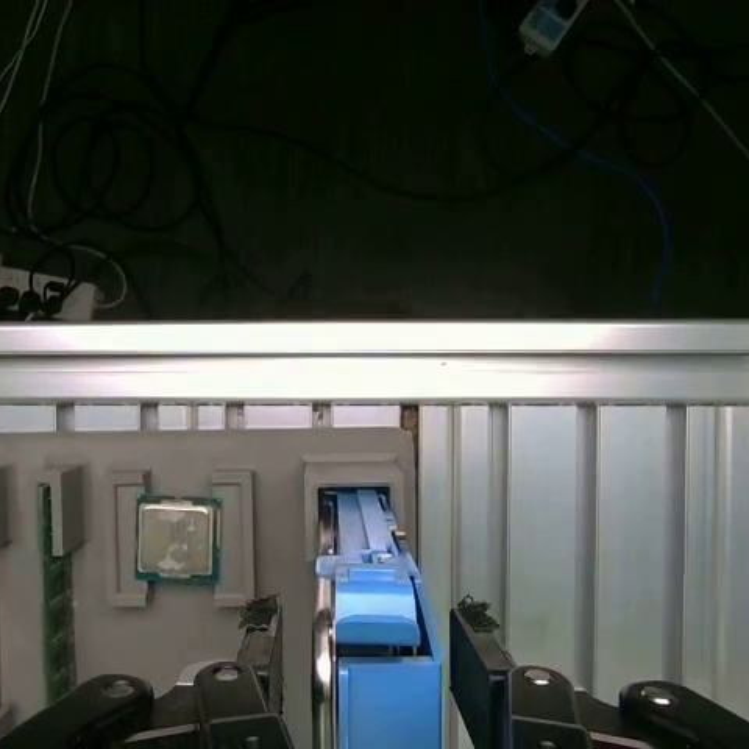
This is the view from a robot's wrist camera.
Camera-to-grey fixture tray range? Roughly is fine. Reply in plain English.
The grey fixture tray appears at a camera distance of 0.27m.
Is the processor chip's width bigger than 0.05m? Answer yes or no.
no
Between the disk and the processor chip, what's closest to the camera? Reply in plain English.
Checking the disk against the processor chip, the one with less depth is the disk.
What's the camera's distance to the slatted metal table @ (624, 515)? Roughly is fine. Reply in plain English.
The scene depth at the slatted metal table is 0.28m.
